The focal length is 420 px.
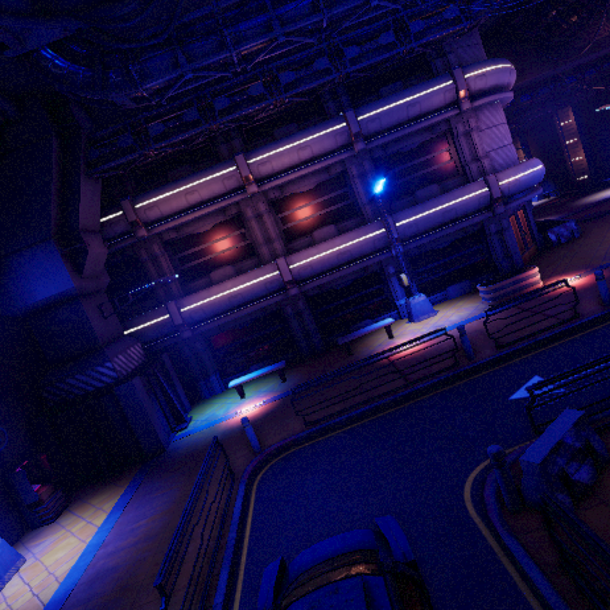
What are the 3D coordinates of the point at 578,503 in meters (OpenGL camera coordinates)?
(4.02, -2.91, -6.12)

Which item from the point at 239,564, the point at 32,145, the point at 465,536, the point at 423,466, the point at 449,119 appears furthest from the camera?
the point at 449,119

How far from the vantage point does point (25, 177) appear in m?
14.2

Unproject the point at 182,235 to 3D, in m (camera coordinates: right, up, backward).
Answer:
(-5.46, 3.14, -19.10)

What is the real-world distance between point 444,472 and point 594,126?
38.2 meters

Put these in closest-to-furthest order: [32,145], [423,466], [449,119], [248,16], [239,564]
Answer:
[239,564], [423,466], [248,16], [32,145], [449,119]

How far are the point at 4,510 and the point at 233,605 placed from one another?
9379mm

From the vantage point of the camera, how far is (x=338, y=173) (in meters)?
19.0

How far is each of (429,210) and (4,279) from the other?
16345 millimetres

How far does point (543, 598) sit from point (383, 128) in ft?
55.7

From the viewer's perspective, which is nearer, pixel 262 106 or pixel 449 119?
pixel 262 106

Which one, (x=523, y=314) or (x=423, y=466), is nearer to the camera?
(x=423, y=466)

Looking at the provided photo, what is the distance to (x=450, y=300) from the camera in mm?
19512

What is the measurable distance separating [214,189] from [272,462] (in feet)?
37.7

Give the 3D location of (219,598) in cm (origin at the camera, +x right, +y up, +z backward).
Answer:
(-142, -493, -720)

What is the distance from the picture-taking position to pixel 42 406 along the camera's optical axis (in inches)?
624

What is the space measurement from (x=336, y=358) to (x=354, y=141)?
918 cm

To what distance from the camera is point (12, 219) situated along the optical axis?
14.4 meters

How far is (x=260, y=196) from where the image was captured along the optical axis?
18.6 meters

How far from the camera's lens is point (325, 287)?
1960 centimetres

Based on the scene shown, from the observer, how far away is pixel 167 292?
1905 cm

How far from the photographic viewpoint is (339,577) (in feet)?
15.2
